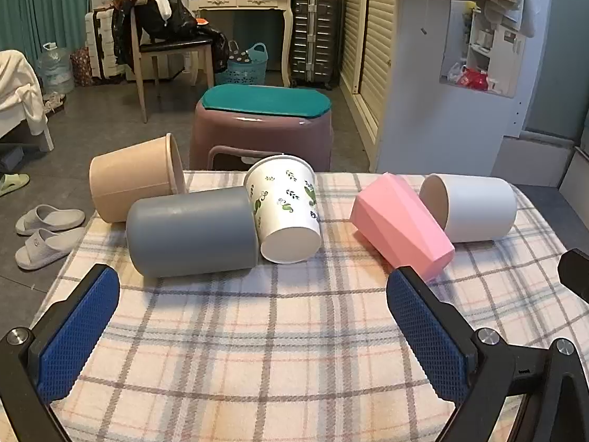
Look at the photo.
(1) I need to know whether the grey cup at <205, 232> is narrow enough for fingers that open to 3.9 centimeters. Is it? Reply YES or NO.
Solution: NO
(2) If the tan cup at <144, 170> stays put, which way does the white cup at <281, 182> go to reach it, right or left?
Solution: left
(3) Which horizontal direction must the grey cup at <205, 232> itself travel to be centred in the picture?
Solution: right
